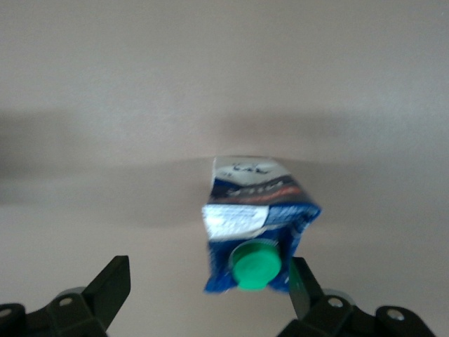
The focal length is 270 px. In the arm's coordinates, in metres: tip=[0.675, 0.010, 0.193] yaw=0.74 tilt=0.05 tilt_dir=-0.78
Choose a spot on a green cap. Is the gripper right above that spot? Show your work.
Green cap: pixel (256, 260)
Spot straight below the gripper: (210, 269)
Gap right in the picture ≈ 0.029 m
Gap up in the picture ≈ 0.009 m
Picture right, in the arm's axes = (cos(yaw), sin(yaw)) = (cos(0.74), sin(0.74)) = (0.738, 0.674)
Picture up, in the arm's axes = (-sin(yaw), cos(yaw)) = (-0.674, 0.738)
Move = gap right × picture right + gap up × picture up = 0.029 × (0.738, 0.674) + 0.009 × (-0.674, 0.738) = (0.015, 0.026) m
New position = tip + move = (0.675, 0.010) + (0.015, 0.026) = (0.690, 0.036) m
Distance to move = √(0.015² + 0.026²) = 0.030 m
Lined up (within 0.02 m)? 0.030 ≥ 0.02, so no
